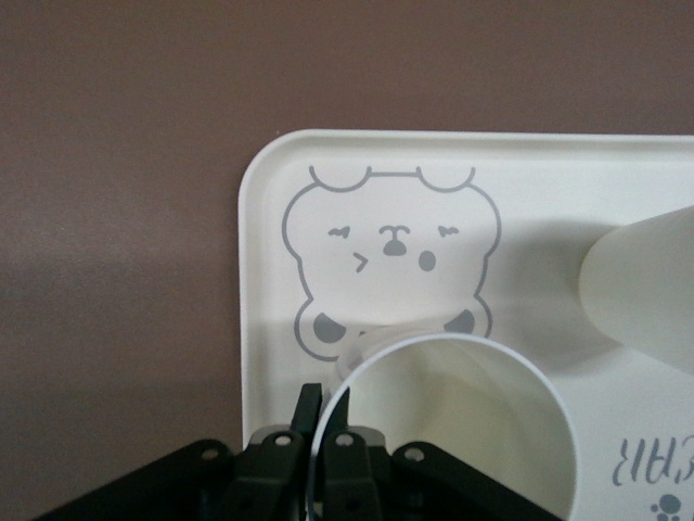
**Question:** What is the depth value of the tray @ (272, 175)? A rough figure will do.
**Answer:** roughly 19 centimetres

**Question:** In this picture, how far from the camera is the surface at (329, 458)? A rough figure will do.
**Answer:** roughly 11 centimetres

**Question:** Please determine how far apart the tray @ (272, 175) and the surface at (88, 505) are. A rough figure will do.
**Answer:** roughly 14 centimetres

**Question:** Report the depth value at the surface at (451, 73). A rough figure will do.
**Answer:** roughly 20 centimetres

**Question:** So how far away from us is the surface at (233, 22) in this picture? A rough figure will do.
**Answer:** roughly 19 centimetres

**Question:** Guess how far the surface at (627, 396) is from the lens. A rough figure will do.
**Answer:** roughly 21 centimetres

